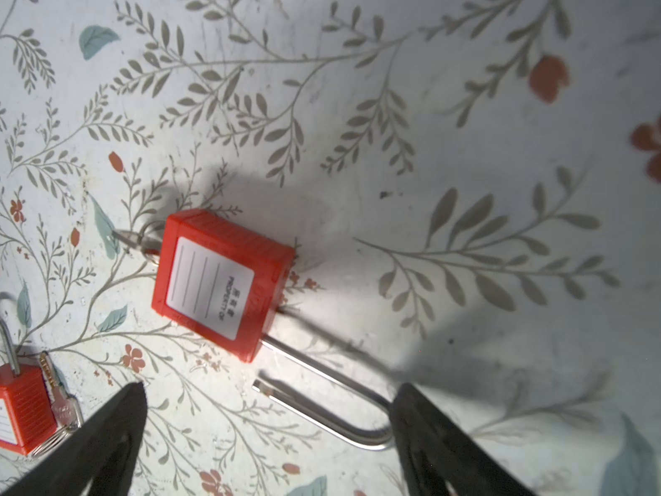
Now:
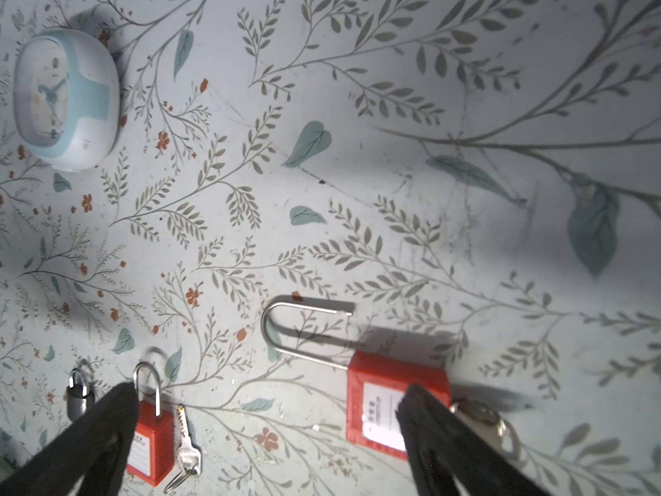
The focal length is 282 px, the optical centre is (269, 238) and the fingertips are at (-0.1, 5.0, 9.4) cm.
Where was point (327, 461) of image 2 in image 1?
[194, 361]
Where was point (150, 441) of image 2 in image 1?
[5, 402]
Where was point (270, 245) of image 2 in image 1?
[71, 101]
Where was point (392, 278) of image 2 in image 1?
[204, 83]
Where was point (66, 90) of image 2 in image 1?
out of view
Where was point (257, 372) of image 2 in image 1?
[102, 278]
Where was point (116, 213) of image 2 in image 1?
out of view
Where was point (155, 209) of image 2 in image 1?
out of view
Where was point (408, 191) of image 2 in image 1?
out of view
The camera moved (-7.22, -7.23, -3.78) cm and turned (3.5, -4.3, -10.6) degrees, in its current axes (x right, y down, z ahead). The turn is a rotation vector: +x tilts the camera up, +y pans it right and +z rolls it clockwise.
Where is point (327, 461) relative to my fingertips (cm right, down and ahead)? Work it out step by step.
Same point in image 1: (194, 361)
Lens distortion: small
With the camera's turn undone = (194, 361) rotated by (-3.5, 4.3, 10.6) degrees = (192, 365)
Disparity in x = 192 - 327 = -135 px
Pixels from centre = 192 - 269 = -77 px
Depth = (focal length * move right - pixels from centre * move ahead) / disparity = (282 * (-7.22) - (-77) * (-3.78)) / (-135) = (-2036.04 - 291.06) / (-135) = -2327.1 / (-135) = 17.2 cm
Right of the camera ≈ 3.6 cm
Down from the camera ≈ 12.8 cm
Offset = (right, down, depth) - fingertips = (3.6, 12.8, 17.2) - (-0.1, 5.0, 9.4) = (3.7, 7.8, 7.8) cm
Is that point where the fingertips would close? no
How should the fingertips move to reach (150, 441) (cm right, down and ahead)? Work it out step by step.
Same point in image 1: (5, 402)
Lens distortion: small
With the camera's turn undone = (5, 402) rotated by (-3.5, 4.3, 10.6) degrees = (9, 365)
Disparity in x = 9 - 150 = -141 px
Pixels from centre = 9 - 269 = -260 px
Depth = (focal length * move right - pixels from centre * move ahead) / disparity = (282 * (-7.22) - (-260) * (-3.78)) / (-141) = (-2036.04 - 982.8) / (-141) = -3018.84 / (-141) = 21.4 cm
Right of the camera ≈ -9.1 cm
Down from the camera ≈ 14.5 cm
Offset = (right, down, depth) - fingertips = (-9.1, 14.5, 21.4) - (-0.1, 5.0, 9.4) = (-9.0, 9.5, 12.0) cm
Is that point where the fingertips would close? no
